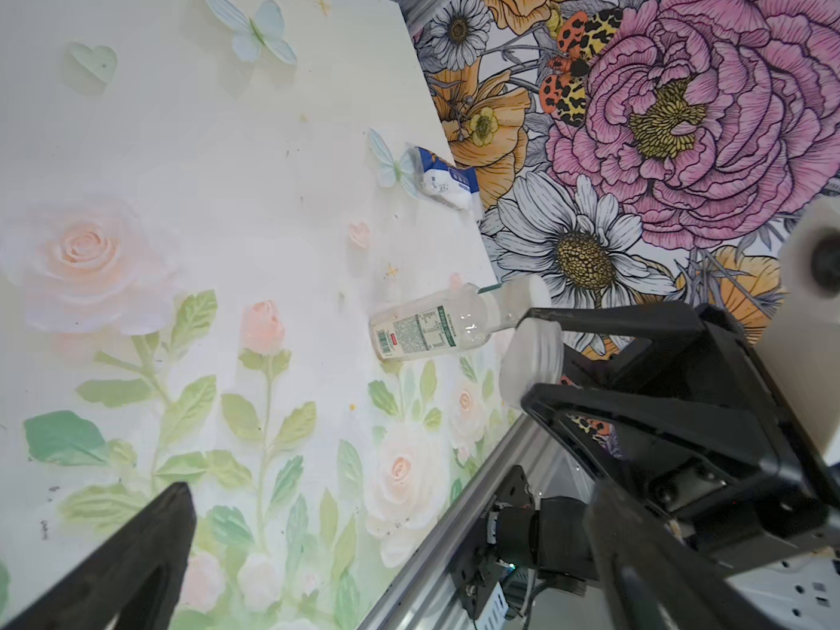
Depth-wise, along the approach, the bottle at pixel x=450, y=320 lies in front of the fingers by 10.8 inches.
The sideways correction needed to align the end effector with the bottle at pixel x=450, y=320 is 2.1 inches to the right.
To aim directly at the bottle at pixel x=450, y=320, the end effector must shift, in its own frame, down.
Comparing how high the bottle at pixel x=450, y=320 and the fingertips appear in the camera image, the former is higher.
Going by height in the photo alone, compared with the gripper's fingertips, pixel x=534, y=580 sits lower.
